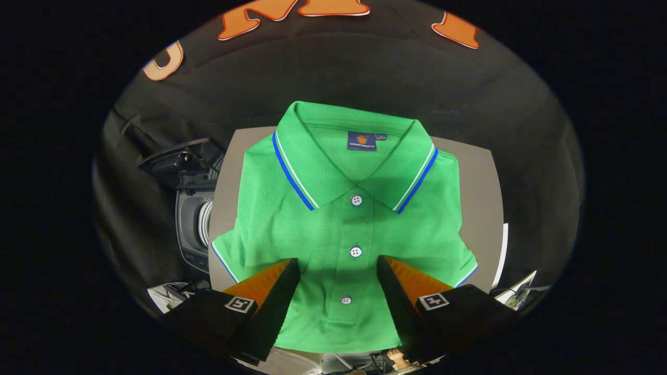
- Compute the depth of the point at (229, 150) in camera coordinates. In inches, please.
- 7.1 in
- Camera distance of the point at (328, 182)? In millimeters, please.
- 143 mm
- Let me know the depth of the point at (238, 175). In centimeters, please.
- 16.4 cm
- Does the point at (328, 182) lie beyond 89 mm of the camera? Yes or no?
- yes
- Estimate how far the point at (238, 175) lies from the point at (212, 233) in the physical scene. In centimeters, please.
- 8.4 cm
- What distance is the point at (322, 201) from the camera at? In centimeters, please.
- 13.8 cm
